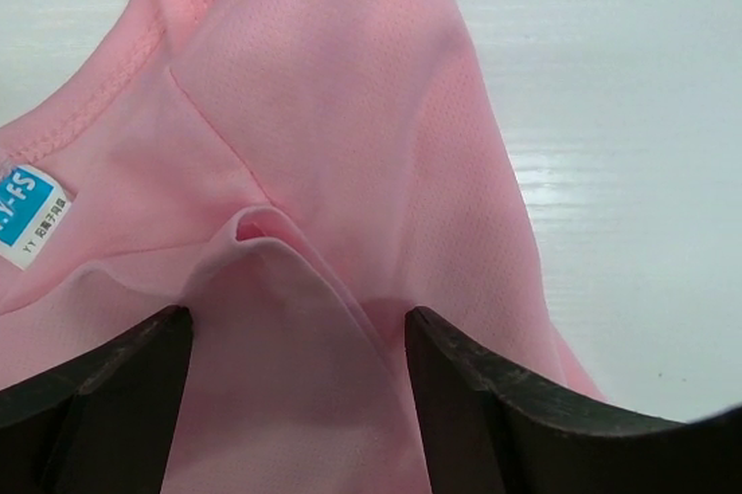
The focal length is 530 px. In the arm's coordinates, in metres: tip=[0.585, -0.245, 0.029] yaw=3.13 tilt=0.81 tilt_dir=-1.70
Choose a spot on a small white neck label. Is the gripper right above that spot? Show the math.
Small white neck label: at (15, 218)
Going straight down, the gripper lands at: (296, 308)
Offset right in the image ≈ -0.073 m
Offset up in the image ≈ 0.026 m
Image right, in the arm's axes = (cos(yaw), sin(yaw)) = (cos(3.13), sin(3.13)) = (-1.000, 0.012)
Image up, in the arm's axes = (-sin(yaw), cos(yaw)) = (-0.012, -1.000)
Move = offset right · image right + offset up · image up = -0.073 · (-1.000, 0.012) + 0.026 · (-0.012, -1.000) = (0.073, -0.027) m
Target = tip + move = (0.585, -0.245) + (0.073, -0.027) = (0.658, -0.272) m
Distance to move = √(0.073² + (-0.027)²) = 0.078 m
Lined up (within 0.02 m)? 0.078 ≥ 0.02, so no
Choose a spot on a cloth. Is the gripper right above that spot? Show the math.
Cloth: at (276, 149)
Going straight down, the gripper lands at: (296, 308)
Offset right in the image ≈ -0.005 m
Offset up in the image ≈ 0.043 m
Image right, in the arm's axes = (cos(yaw), sin(yaw)) = (cos(3.13), sin(3.13)) = (-1.000, 0.012)
Image up, in the arm's axes = (-sin(yaw), cos(yaw)) = (-0.012, -1.000)
Move = offset right · image right + offset up · image up = -0.005 · (-1.000, 0.012) + 0.043 · (-0.012, -1.000) = (0.004, -0.043) m
Target = tip + move = (0.585, -0.245) + (0.004, -0.043) = (0.589, -0.288) m
Distance to move = √(0.004² + (-0.043)²) = 0.043 m
Lined up (within 0.02 m)? 0.043 ≥ 0.02, so no
